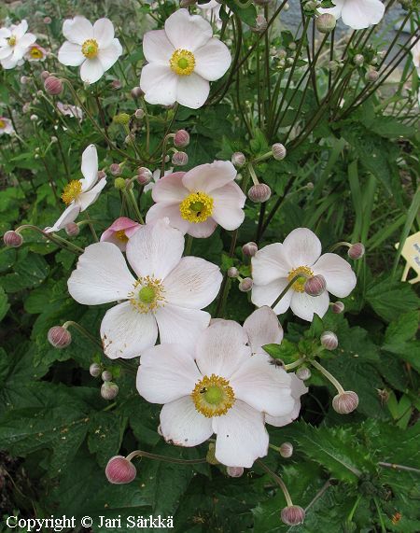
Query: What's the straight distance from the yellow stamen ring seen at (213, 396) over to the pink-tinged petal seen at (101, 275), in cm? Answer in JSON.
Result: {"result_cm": 8.2}
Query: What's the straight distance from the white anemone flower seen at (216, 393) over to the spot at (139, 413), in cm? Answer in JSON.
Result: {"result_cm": 9.7}
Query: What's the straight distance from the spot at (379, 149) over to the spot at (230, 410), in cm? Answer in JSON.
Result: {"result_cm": 22.2}
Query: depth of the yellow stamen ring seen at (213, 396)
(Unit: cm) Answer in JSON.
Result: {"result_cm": 35.7}
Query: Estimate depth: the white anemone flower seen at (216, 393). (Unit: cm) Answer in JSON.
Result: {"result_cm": 35.7}
